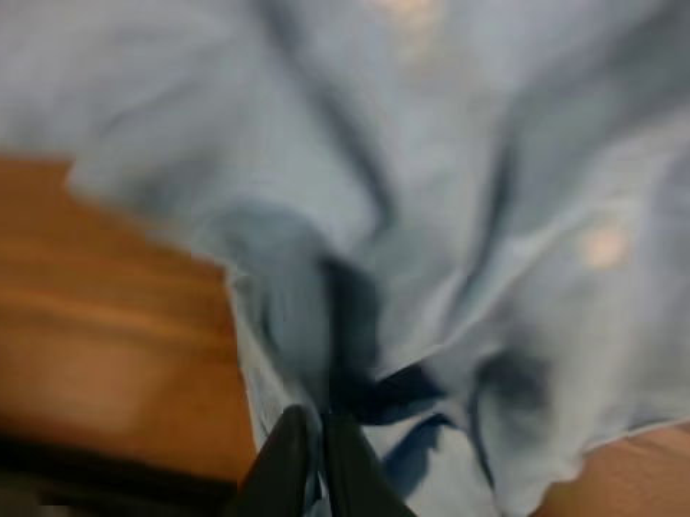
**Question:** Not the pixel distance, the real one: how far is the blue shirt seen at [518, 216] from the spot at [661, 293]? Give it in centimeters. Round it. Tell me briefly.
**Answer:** 6 centimetres

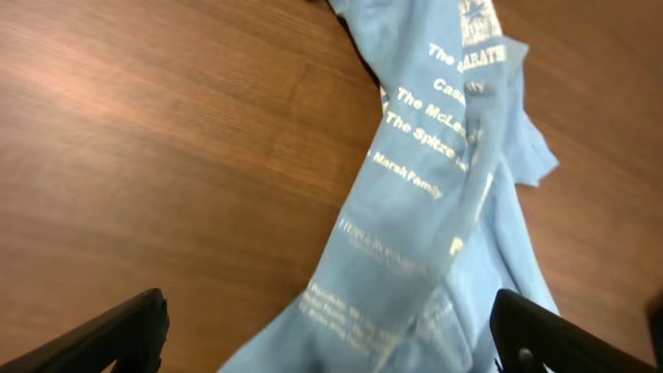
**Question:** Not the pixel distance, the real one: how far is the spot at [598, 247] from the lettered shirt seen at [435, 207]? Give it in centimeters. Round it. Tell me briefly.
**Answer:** 24 centimetres

